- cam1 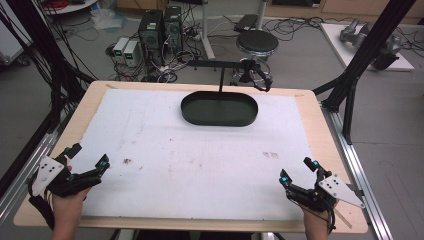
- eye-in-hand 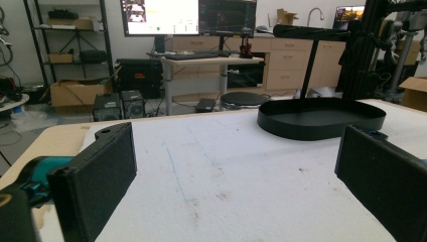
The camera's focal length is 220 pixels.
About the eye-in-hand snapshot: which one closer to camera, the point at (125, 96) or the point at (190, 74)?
the point at (125, 96)
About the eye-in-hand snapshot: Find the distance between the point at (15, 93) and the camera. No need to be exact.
2.3 m
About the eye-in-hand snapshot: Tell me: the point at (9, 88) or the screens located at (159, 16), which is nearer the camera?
the screens located at (159, 16)
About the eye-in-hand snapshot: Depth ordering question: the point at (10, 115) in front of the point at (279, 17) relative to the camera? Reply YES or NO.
YES
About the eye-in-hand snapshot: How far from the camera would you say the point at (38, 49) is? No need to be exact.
2.4 m
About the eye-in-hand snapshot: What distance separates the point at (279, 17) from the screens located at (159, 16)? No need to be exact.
2.0 m
